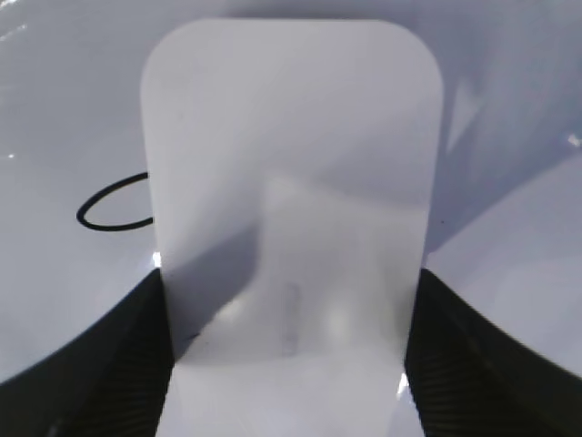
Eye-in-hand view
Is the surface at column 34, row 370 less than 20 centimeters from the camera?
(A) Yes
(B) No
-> (A) Yes
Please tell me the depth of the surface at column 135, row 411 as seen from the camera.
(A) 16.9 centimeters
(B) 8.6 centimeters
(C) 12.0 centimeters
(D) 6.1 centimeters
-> (B) 8.6 centimeters
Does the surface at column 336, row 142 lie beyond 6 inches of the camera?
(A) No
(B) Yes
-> (A) No
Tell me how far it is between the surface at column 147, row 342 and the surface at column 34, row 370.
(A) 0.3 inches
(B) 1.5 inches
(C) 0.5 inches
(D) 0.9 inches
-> (D) 0.9 inches
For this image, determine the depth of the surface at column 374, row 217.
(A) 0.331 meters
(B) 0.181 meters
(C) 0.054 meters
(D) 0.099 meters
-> (D) 0.099 meters
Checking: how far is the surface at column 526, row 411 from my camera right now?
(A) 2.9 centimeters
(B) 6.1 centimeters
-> (B) 6.1 centimeters
